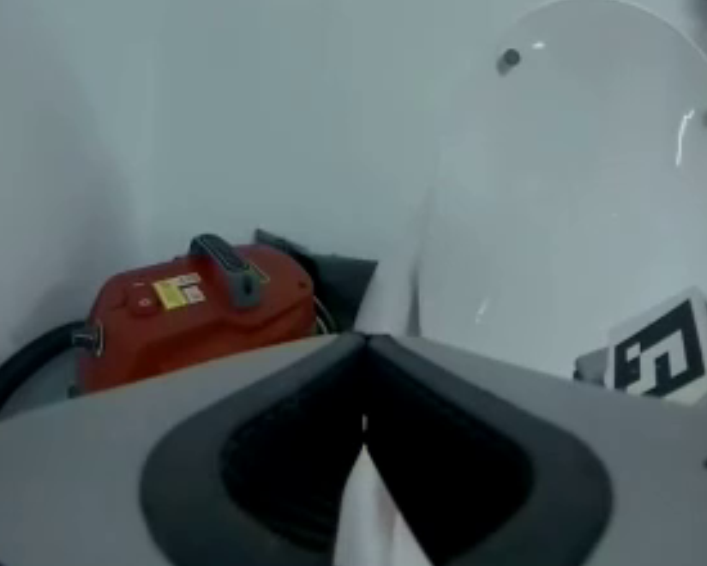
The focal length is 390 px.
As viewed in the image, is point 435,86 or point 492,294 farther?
point 435,86

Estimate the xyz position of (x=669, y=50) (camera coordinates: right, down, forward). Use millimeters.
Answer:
(340, -217, 288)

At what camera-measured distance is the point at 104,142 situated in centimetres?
55.9

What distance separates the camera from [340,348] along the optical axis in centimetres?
11.1

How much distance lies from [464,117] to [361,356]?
26.9 cm

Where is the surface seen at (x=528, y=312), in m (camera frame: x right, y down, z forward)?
(0.166, 0.034, 0.367)

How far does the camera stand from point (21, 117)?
0.380m

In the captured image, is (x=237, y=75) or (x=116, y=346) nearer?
(x=116, y=346)

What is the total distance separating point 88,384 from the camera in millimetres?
405

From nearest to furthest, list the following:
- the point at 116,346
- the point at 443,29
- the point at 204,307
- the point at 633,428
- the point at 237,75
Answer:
1. the point at 633,428
2. the point at 116,346
3. the point at 204,307
4. the point at 443,29
5. the point at 237,75

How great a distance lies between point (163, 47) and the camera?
59.5cm

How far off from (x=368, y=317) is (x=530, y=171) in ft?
0.693

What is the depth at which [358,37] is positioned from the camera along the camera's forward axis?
0.564 metres

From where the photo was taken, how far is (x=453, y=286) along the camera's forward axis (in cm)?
34.8

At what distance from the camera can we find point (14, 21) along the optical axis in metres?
0.307

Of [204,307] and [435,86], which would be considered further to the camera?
[435,86]

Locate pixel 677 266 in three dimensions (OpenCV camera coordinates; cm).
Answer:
(34.4, 0.6, 35.5)

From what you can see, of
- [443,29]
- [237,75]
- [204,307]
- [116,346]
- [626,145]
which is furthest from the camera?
[237,75]

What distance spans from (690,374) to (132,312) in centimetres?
46.4

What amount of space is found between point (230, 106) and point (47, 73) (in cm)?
31.9

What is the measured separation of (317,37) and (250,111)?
184mm

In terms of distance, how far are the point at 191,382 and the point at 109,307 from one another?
40.3 centimetres

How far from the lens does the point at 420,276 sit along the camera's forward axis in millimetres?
339
